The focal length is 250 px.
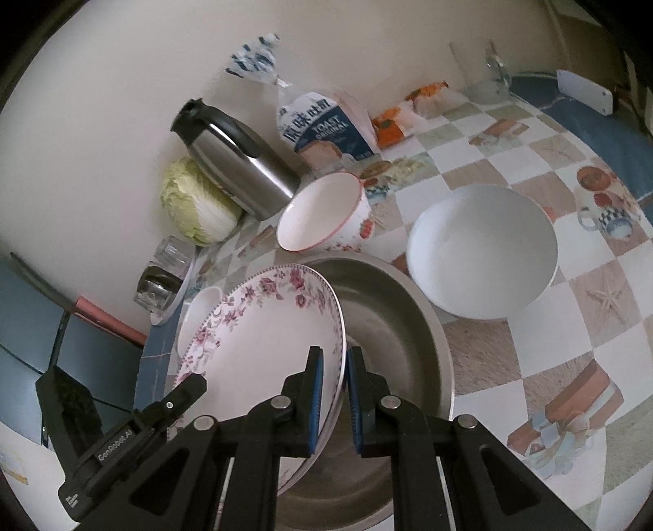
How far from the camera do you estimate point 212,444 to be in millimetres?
59

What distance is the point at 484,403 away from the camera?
0.144 meters

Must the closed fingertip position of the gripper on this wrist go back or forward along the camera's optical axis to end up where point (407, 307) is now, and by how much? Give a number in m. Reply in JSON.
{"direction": "forward", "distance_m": 0.032}

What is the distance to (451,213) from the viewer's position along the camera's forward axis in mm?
185

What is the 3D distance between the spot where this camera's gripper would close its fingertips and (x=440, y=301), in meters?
0.083

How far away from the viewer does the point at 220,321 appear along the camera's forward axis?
0.219m

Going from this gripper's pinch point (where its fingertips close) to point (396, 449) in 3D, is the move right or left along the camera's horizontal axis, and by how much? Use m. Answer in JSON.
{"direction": "right", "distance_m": 0.018}

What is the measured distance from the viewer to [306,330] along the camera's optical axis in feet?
0.579

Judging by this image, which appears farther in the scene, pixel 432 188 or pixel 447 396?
pixel 432 188

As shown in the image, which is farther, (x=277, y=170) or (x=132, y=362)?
(x=132, y=362)

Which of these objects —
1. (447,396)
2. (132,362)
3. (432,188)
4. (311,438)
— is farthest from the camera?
(132,362)

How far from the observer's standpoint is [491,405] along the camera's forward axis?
140 mm

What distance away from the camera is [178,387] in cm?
15.7

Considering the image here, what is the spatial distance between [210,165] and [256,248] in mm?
182

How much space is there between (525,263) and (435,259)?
74mm

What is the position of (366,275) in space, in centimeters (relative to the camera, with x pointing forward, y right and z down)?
(19.2, 2.7, -1.0)

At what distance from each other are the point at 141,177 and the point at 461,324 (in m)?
0.761

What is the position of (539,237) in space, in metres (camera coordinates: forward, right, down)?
(0.129, 0.147, -0.035)

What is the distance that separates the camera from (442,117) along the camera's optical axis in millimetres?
322

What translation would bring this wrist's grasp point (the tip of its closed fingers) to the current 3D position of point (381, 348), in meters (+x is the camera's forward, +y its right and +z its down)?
(0.053, 0.037, 0.009)

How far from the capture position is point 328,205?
0.981 ft

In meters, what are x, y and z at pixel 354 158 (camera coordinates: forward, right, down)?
(0.380, 0.038, -0.216)

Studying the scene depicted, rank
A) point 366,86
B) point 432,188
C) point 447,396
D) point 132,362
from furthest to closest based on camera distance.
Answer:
1. point 132,362
2. point 366,86
3. point 432,188
4. point 447,396

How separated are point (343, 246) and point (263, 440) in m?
0.210

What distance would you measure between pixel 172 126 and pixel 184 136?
0.110 feet

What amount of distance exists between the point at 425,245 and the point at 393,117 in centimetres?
27.9

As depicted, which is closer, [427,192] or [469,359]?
[469,359]
